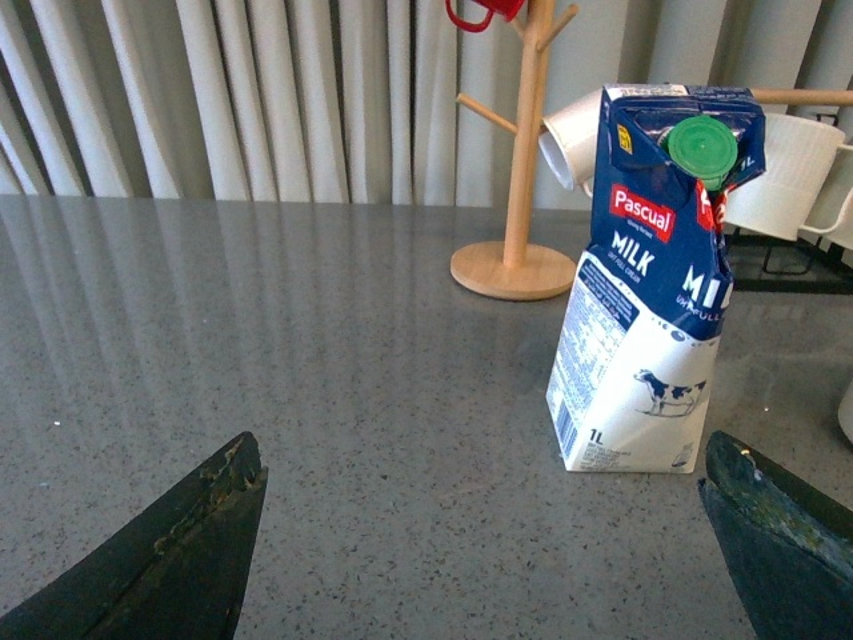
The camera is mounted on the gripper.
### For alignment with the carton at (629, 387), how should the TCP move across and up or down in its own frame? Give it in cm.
Right 9.1 cm / down 8.5 cm.

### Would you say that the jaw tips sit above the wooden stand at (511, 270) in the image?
No.

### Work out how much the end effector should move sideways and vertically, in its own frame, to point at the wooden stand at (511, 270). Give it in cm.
Right 7.5 cm / down 14.2 cm.

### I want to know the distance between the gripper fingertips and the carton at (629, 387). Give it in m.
Approximately 0.182 m.

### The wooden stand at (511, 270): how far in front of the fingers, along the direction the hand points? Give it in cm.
Approximately 40.3 cm.

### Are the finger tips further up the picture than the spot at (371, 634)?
Yes.

